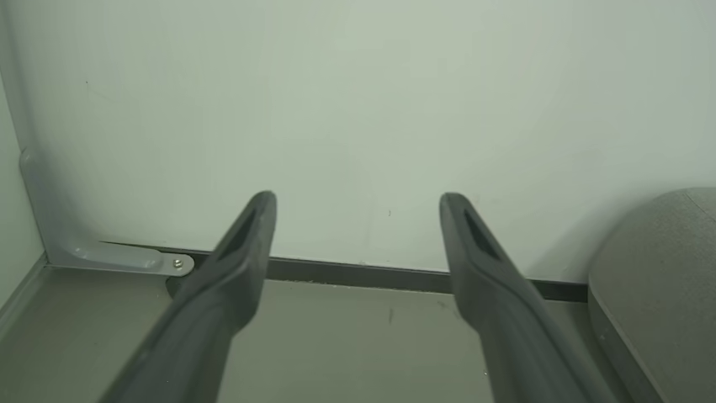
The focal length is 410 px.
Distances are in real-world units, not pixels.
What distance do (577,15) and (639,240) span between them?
14.07 inches

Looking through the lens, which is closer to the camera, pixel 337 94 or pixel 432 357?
pixel 337 94

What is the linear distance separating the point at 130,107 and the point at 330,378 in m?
0.48

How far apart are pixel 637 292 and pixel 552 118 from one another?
0.30 metres

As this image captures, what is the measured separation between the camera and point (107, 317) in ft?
2.05

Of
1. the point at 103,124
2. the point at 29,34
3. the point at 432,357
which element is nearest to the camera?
the point at 29,34

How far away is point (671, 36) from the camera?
523mm

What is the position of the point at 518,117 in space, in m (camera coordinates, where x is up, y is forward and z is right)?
(0.122, 0.586, 0.235)

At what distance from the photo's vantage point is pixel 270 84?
537mm

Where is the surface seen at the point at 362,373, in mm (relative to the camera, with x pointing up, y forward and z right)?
(-267, 632, 8)

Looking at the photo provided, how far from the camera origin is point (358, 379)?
624mm

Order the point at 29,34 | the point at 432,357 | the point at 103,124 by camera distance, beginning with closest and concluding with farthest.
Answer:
the point at 29,34
the point at 103,124
the point at 432,357

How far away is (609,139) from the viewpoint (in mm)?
614

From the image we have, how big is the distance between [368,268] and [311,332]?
0.501ft

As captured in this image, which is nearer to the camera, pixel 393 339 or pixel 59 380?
pixel 59 380

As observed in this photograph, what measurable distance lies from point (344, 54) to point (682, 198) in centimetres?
54.1

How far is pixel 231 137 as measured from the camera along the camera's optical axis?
57.9 cm

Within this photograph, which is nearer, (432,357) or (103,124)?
(103,124)

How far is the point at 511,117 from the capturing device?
58.6 centimetres

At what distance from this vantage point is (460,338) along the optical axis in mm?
715

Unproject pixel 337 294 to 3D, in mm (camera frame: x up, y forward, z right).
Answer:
(-171, 747, -34)

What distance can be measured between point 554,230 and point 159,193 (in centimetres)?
66.4

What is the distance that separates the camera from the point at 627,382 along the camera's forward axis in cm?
62.5
